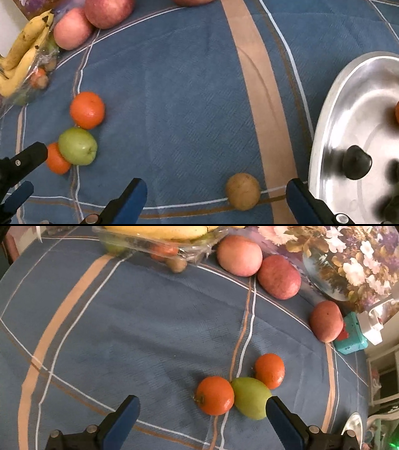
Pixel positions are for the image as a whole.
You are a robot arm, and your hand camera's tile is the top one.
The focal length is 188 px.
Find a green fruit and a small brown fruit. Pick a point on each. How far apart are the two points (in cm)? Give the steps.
Green fruit: at (78, 146), depth ≈ 14.1 cm
Small brown fruit: at (243, 191), depth ≈ 11.6 cm
Offset across the image ≈ 14.9 cm
Depth offset = 14.1 - 11.6 = 2.5 cm
Distance = √(offset across the image² + depth offset²) = √(14.9² + 2.5²) = 15.1 cm
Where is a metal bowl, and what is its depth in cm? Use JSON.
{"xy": [368, 66], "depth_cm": 11.4}
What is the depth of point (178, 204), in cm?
14.0
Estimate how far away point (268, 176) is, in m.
0.134
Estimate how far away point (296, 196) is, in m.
0.092
